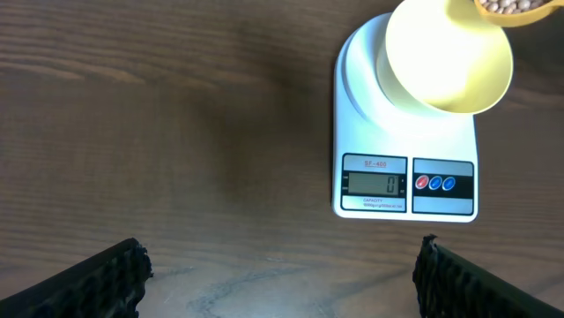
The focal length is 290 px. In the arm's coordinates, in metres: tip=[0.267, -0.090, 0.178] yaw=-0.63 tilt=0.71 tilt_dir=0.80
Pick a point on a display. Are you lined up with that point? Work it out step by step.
Display: at (367, 184)
Spot straight below the gripper: (258, 240)
Gap right in the image ≈ 0.102 m
Gap up in the image ≈ 0.055 m
Image right, in the arm's axes = (cos(yaw), sin(yaw)) = (cos(-0.63), sin(-0.63)) = (0.808, -0.589)
Image up, in the arm's axes = (-sin(yaw), cos(yaw)) = (0.589, 0.808)
Move = gap right · image right + gap up · image up = 0.102 · (0.808, -0.589) + 0.055 · (0.589, 0.808) = (0.115, -0.016) m
Goal = tip + move = (0.267, -0.090) + (0.115, -0.016) = (0.382, -0.106) m
Length of the move = √(0.115² + (-0.016)²) = 0.116 m
Lined up (within 0.02 m)? 0.116 ≥ 0.02, so no
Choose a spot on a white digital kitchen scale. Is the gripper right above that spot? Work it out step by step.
White digital kitchen scale: at (406, 155)
Spot straight below the gripper: (258, 240)
Gap right in the image ≈ 0.144 m
Gap up in the image ≈ 0.084 m
Image right, in the arm's axes = (cos(yaw), sin(yaw)) = (cos(-0.63), sin(-0.63)) = (0.808, -0.589)
Image up, in the arm's axes = (-sin(yaw), cos(yaw)) = (0.589, 0.808)
Move = gap right · image right + gap up · image up = 0.144 · (0.808, -0.589) + 0.084 · (0.589, 0.808) = (0.166, -0.017) m
Goal = tip + move = (0.267, -0.090) + (0.166, -0.017) = (0.433, -0.107) m
Length of the move = √(0.166² + (-0.017)²) = 0.167 m
Lined up (within 0.02 m)? 0.167 ≥ 0.02, so no
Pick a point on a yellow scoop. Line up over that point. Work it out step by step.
Yellow scoop: at (522, 18)
Spot straight below the gripper: (258, 240)
Gap right in the image ≈ 0.189 m
Gap up in the image ≈ 0.167 m
Image right, in the arm's axes = (cos(yaw), sin(yaw)) = (cos(-0.63), sin(-0.63)) = (0.808, -0.589)
Image up, in the arm's axes = (-sin(yaw), cos(yaw)) = (0.589, 0.808)
Move = gap right · image right + gap up · image up = 0.189 · (0.808, -0.589) + 0.167 · (0.589, 0.808) = (0.251, 0.024) m
Goal = tip + move = (0.267, -0.090) + (0.251, 0.024) = (0.518, -0.066) m
Length of the move = √(0.251² + 0.024²) = 0.252 m
Lined up already (within 0.02 m)? 0.252 ≥ 0.02, so no
